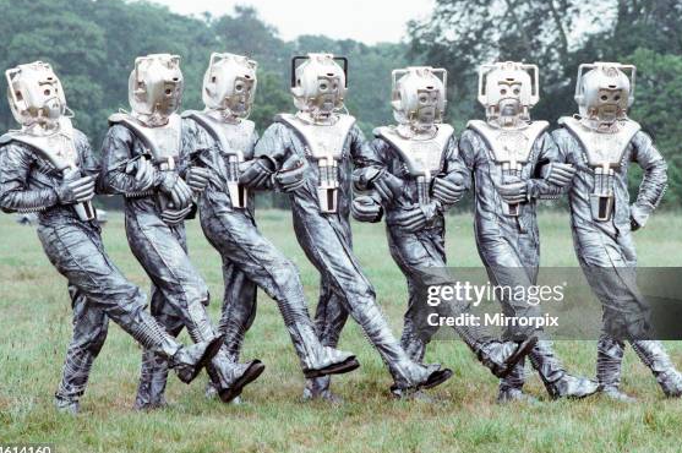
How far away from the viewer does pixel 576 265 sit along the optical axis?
2172cm

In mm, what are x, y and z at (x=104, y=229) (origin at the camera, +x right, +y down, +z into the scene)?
(-7356, 95, 36715)

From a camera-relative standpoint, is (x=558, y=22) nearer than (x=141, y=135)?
No

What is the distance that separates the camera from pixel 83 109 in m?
50.6

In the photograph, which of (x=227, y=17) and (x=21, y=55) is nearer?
(x=21, y=55)

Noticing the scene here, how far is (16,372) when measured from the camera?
1192 centimetres

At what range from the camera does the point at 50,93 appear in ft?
31.3

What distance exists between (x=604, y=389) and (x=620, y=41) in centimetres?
3019

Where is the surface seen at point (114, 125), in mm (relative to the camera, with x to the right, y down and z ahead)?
(-1880, -838, 9784)

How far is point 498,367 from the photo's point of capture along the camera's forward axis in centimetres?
987

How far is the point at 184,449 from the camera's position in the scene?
8685 millimetres

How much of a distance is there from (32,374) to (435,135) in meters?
4.77

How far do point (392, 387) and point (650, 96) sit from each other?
89.4 feet

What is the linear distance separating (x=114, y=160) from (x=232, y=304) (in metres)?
1.81

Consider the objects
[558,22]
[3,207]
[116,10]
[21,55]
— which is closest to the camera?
[3,207]

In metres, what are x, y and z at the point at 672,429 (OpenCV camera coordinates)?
(2.59, 1.58, 9.19)

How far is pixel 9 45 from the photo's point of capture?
53482 mm

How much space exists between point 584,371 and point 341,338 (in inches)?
137

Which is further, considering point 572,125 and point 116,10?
point 116,10

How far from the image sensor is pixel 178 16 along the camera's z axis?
74.8 m

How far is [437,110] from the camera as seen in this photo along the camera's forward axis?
10507 millimetres

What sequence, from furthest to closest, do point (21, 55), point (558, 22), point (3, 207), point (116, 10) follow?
point (116, 10) → point (21, 55) → point (558, 22) → point (3, 207)

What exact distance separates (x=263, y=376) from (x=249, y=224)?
2.47 m
